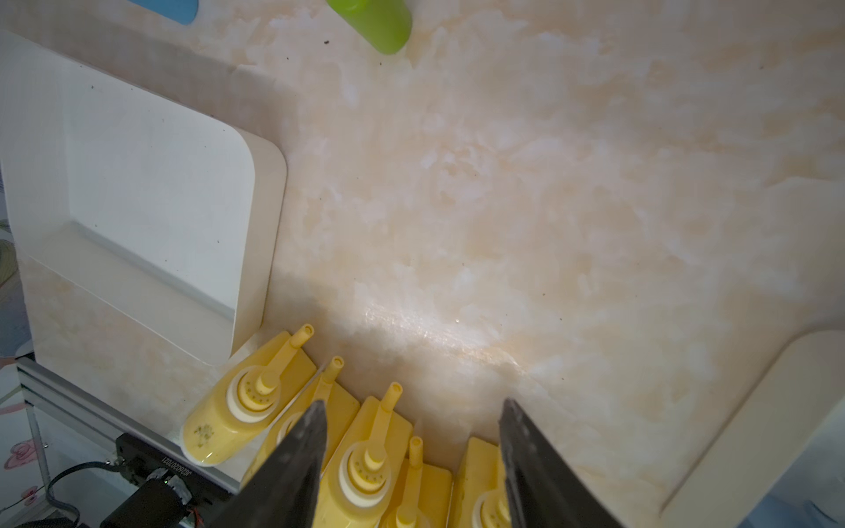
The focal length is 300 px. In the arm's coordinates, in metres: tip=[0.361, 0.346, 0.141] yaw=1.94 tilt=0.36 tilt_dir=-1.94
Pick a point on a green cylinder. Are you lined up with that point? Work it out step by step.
Green cylinder: at (380, 19)
Spot straight below the gripper: (462, 289)
Gap right in the image ≈ -0.045 m
Gap up in the image ≈ 0.149 m
Image right, in the arm's axes = (cos(yaw), sin(yaw)) = (cos(1.94), sin(1.94)) = (-0.361, 0.933)
Image up, in the arm's axes = (-sin(yaw), cos(yaw)) = (-0.933, -0.361)
Move = gap right × image right + gap up × image up = -0.045 × (-0.361, 0.933) + 0.149 × (-0.933, -0.361) = (-0.123, -0.096) m
Goal = tip + move = (0.361, 0.346) + (-0.123, -0.096) = (0.238, 0.250) m
Length of the move = √((-0.123)² + (-0.096)²) = 0.156 m
Lined up (within 0.02 m)? 0.156 ≥ 0.02, so no
